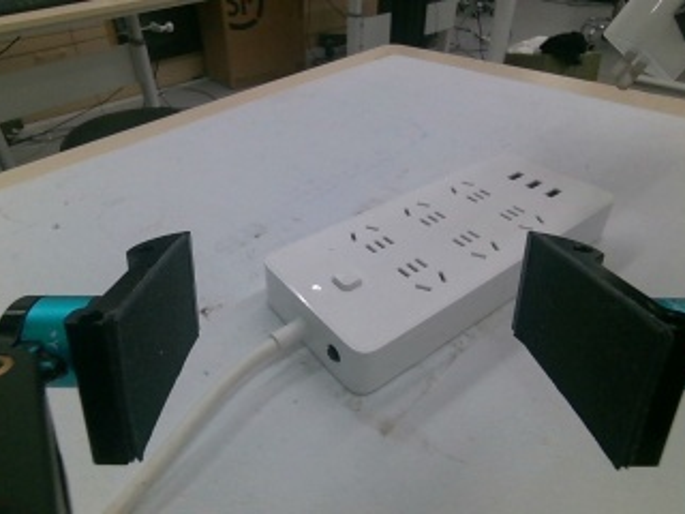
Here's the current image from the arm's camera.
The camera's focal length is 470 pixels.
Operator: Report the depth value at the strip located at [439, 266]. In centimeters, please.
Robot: I'd say 24.5cm.
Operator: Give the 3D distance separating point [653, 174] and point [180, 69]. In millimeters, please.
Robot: Around 2565mm.
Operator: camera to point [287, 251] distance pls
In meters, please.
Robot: Estimated at 0.252m.
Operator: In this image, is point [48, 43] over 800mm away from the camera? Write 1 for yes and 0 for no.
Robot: 1
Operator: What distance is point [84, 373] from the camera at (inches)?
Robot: Point [84, 373] sits about 2.7in away.
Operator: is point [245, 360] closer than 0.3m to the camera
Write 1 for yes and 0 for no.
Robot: 1
